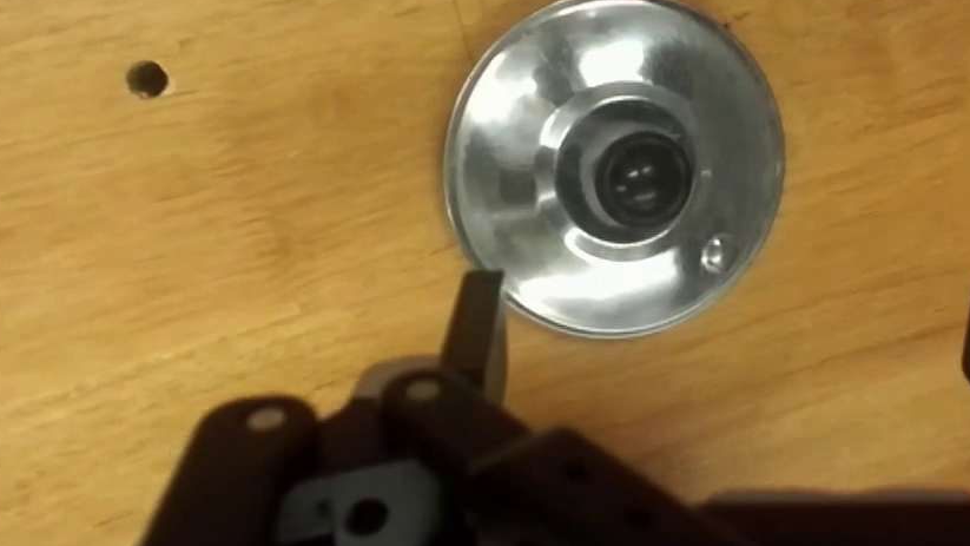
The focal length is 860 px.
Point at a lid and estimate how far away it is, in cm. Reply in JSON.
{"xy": [510, 185], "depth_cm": 23.8}
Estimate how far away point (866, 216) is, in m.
0.265
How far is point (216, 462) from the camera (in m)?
0.097
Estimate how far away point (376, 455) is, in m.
0.109
